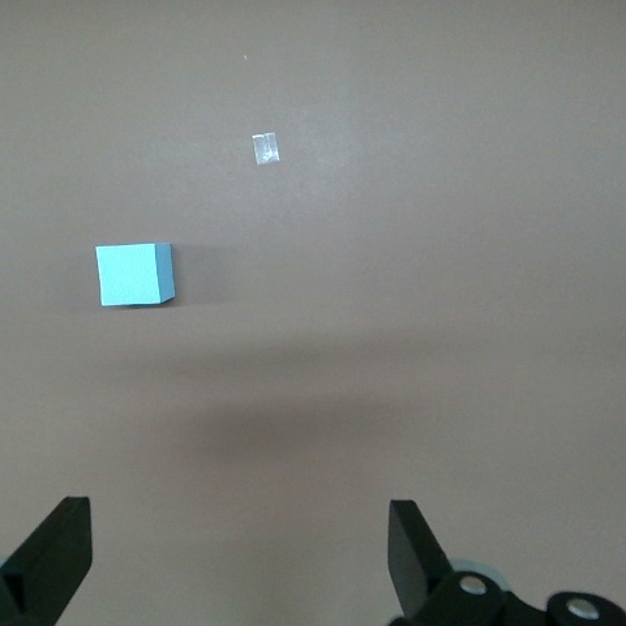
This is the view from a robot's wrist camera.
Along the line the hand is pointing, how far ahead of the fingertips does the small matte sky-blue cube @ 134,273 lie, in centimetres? 34.6 centimetres.
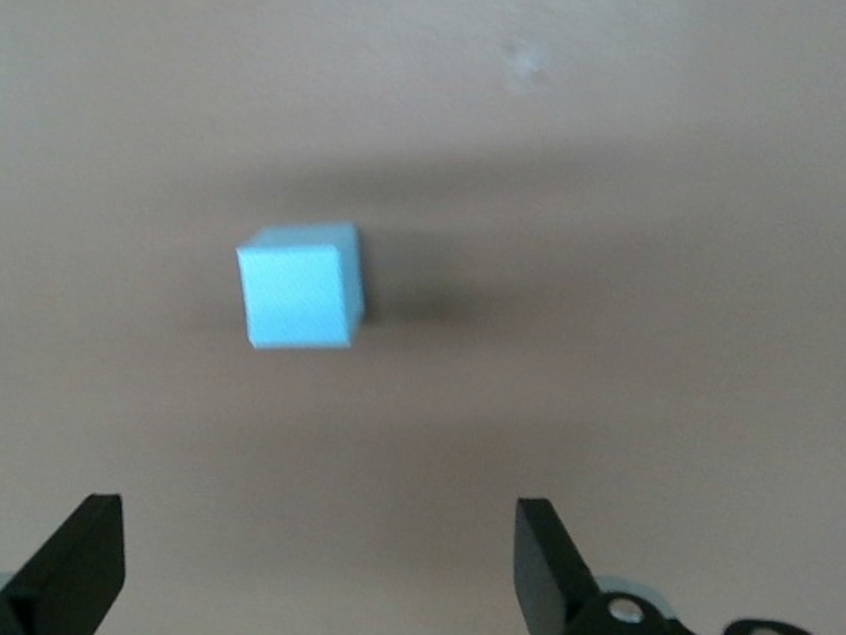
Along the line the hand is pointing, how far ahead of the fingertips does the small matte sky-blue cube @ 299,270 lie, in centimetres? 23.2 centimetres.
